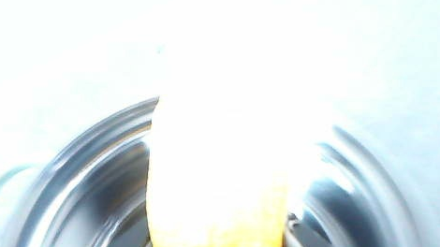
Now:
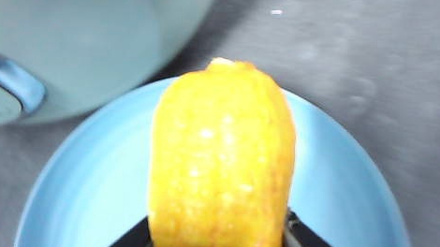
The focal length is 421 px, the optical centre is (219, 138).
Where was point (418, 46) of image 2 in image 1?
out of view
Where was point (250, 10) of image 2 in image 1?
out of view
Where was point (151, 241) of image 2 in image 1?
on the gripper
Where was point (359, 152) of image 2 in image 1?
out of view
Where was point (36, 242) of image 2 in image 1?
out of view
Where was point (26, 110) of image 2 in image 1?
out of view
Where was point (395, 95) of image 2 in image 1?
out of view
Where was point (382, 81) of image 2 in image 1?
out of view
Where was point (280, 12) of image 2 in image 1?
out of view
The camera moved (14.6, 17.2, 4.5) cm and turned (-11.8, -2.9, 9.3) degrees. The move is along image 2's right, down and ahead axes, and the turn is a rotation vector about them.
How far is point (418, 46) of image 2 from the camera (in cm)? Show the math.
Same point in image 1: out of view, so can't triangulate
Depth by eye ≈ 25.7 cm
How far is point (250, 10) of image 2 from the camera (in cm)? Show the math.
Same point in image 1: out of view, so can't triangulate
Depth by eye ≈ 28.4 cm
